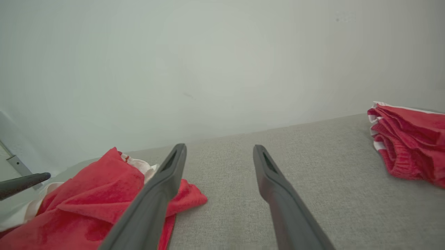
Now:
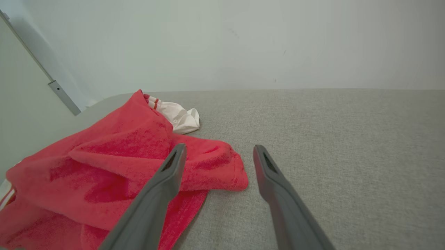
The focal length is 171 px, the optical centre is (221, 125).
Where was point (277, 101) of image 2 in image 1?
[222, 146]
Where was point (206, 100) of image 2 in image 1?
[165, 155]
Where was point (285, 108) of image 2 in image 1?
[226, 151]
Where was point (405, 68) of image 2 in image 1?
[322, 104]
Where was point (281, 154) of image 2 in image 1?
[219, 188]
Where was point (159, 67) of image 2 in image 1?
[125, 130]
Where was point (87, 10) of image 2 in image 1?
[54, 87]
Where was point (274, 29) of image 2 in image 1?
[219, 89]
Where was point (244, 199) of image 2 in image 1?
[189, 229]
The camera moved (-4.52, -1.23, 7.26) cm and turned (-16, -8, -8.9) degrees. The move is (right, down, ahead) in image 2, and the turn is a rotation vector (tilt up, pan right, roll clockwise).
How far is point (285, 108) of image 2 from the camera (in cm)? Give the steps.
Same point in image 1: (226, 151)
Lens distortion: small
Without the rotation = (226, 151) rotated by (16, 8, 8.9) degrees = (250, 105)
Parallax in x = 250 - 285 = -35 px
Pixels from centre = 250 - 221 = 29 px
Depth = (focal length × move right - pixels from centre × move ahead) / parallax = (171 × (-4.52) - 29 × 7.26) / (-35) = (-772.92 - 210.54) / (-35) = -983.46 / (-35) = 28.1 cm
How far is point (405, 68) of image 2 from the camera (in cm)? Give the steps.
Same point in image 1: (322, 104)
Lens distortion: too large to triangulate
Depth ≈ 44.1 cm
